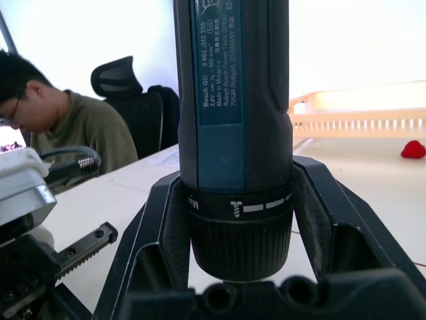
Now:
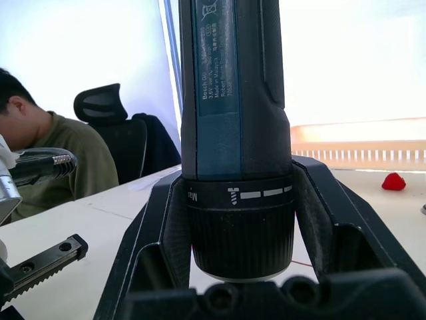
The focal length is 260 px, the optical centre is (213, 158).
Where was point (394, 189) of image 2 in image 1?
[414, 157]
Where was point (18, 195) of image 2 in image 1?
[53, 200]
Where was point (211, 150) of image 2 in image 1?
moved
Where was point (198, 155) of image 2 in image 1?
moved
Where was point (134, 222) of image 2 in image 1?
on the gripper
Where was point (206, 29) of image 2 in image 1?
moved
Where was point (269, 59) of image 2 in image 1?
moved
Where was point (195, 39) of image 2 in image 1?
moved
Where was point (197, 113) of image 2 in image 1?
moved
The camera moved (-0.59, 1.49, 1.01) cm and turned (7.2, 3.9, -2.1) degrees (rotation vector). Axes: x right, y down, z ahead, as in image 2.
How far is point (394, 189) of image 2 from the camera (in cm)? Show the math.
Match in image 1: (414, 157)
Lens distortion: small
With the camera's turn undone = (414, 157) rotated by (-7.2, -3.9, 2.1) degrees = (388, 196)
Disparity in y = 196 - 189 = 7 px, too small to triangulate
Depth ~ 41.6 cm
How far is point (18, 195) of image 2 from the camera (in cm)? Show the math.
Match in image 1: (53, 200)
Lens distortion: too large to triangulate
Depth ~ 8.6 cm
